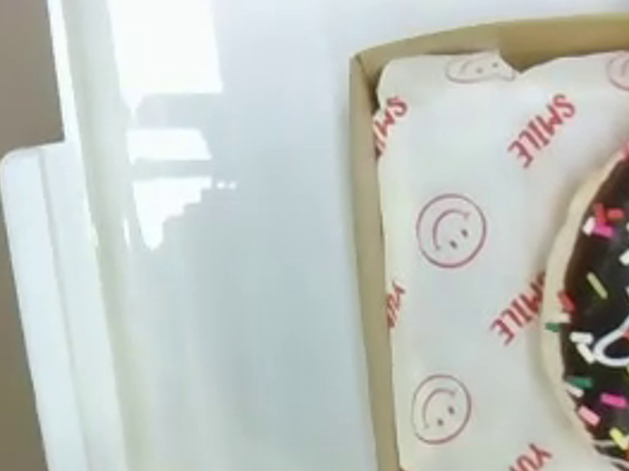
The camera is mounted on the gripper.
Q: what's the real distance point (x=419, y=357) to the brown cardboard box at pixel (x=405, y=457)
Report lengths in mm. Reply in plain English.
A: The estimated distance from the brown cardboard box at pixel (x=405, y=457) to point (x=419, y=357) is 26 mm.
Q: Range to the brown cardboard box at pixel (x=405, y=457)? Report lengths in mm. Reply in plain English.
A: The z-distance from the camera to the brown cardboard box at pixel (x=405, y=457) is 214 mm.
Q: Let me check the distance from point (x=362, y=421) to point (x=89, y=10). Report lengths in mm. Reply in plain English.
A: Point (x=89, y=10) lies at a distance from point (x=362, y=421) of about 120 mm.
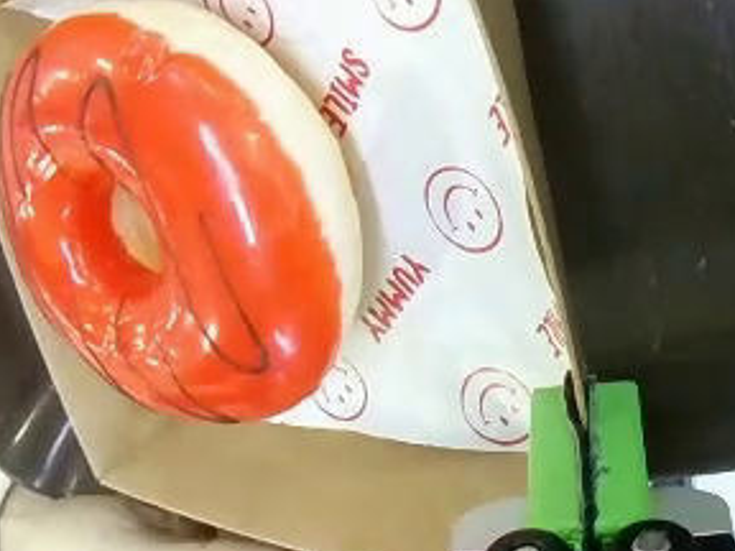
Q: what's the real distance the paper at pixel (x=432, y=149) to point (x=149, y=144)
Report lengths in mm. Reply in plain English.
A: The estimated distance from point (x=149, y=144) to the paper at pixel (x=432, y=149) is 50 mm.
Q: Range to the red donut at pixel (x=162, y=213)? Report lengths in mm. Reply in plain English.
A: The z-distance from the camera to the red donut at pixel (x=162, y=213) is 164 mm.
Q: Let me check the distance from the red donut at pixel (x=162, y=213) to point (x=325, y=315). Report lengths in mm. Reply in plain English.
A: Point (x=325, y=315) lies at a distance from the red donut at pixel (x=162, y=213) of about 35 mm.
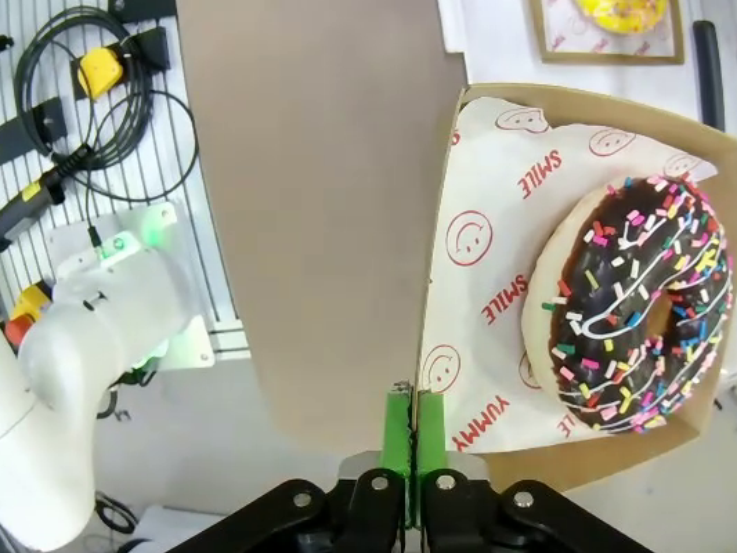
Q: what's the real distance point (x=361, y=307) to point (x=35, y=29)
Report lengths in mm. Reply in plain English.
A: The estimated distance from point (x=35, y=29) to point (x=361, y=307) is 625 mm.
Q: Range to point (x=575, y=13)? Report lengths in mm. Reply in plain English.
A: The z-distance from the camera to point (x=575, y=13) is 380 mm.
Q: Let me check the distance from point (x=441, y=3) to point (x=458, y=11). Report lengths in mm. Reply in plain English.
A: Point (x=458, y=11) lies at a distance from point (x=441, y=3) of about 16 mm.
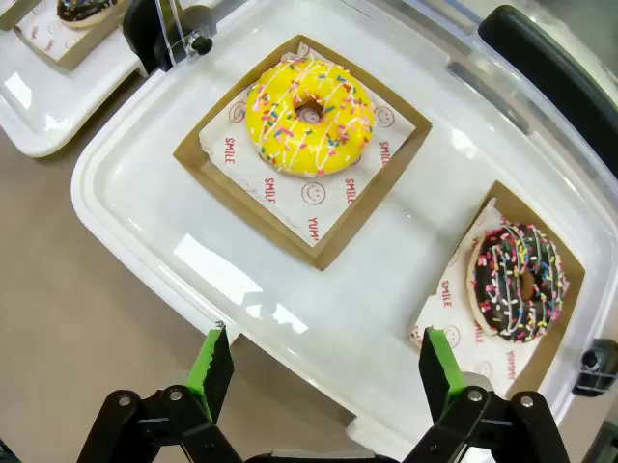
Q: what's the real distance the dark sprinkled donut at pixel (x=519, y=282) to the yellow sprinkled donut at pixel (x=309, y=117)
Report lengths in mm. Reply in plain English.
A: The estimated distance from the yellow sprinkled donut at pixel (x=309, y=117) to the dark sprinkled donut at pixel (x=519, y=282) is 199 mm.
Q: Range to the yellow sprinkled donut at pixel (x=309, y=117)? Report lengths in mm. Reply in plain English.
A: The z-distance from the camera to the yellow sprinkled donut at pixel (x=309, y=117) is 246 mm.
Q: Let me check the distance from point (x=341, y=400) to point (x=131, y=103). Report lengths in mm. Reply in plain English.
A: Point (x=131, y=103) lies at a distance from point (x=341, y=400) of about 267 mm.
